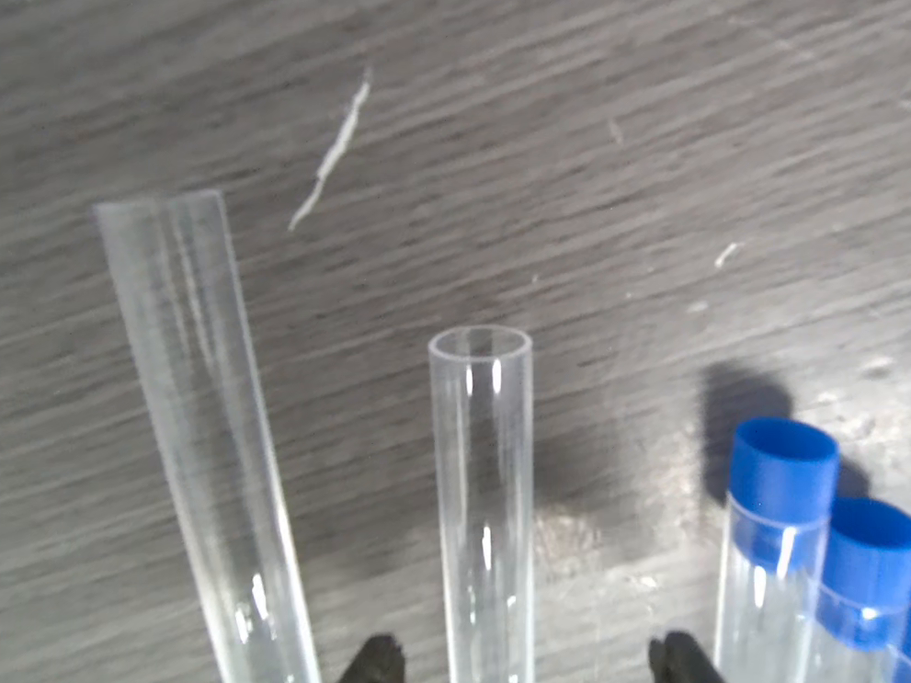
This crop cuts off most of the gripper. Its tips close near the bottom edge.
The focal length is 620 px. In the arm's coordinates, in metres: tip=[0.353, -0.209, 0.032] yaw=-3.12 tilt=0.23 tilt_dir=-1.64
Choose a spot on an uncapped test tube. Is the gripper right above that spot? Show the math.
Uncapped test tube: at (485, 506)
Spot straight below the gripper: (507, 605)
Gap right in the picture ≈ -0.004 m
Gap up in the picture ≈ 0.018 m
Picture right, in the arm's axes = (cos(yaw), sin(yaw)) = (cos(-3.12), sin(-3.12)) = (-1.000, -0.022)
Picture up, in the arm's axes = (-sin(yaw), cos(yaw)) = (0.022, -1.000)
Move = gap right × picture right + gap up × picture up = -0.004 × (-1.000, -0.022) + 0.018 × (0.022, -1.000) = (0.004, -0.018) m
Target = tip + move = (0.353, -0.209) + (0.004, -0.018) = (0.357, -0.227) m
Distance to move = √(0.004² + (-0.018)²) = 0.018 m
Lined up (within 0.02 m)? 0.018 < 0.02, so yes
